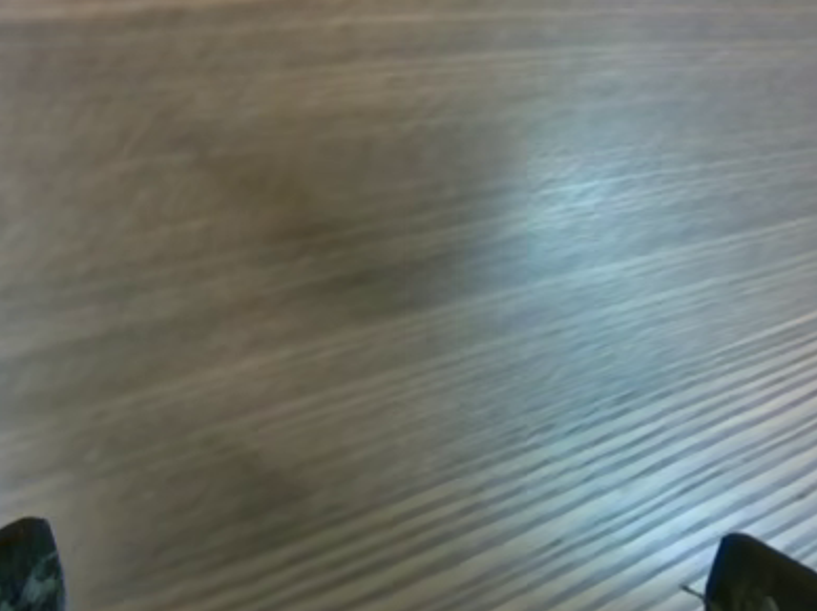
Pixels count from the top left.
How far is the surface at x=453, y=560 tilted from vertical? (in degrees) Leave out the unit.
90
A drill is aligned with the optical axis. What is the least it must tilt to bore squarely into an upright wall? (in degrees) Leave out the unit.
63
